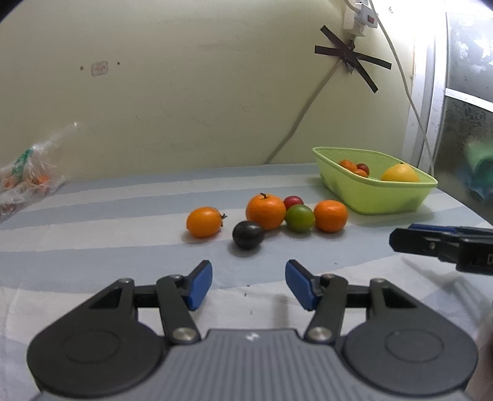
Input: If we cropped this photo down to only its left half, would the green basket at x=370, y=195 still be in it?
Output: no
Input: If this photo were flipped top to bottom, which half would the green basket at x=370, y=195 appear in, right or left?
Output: right
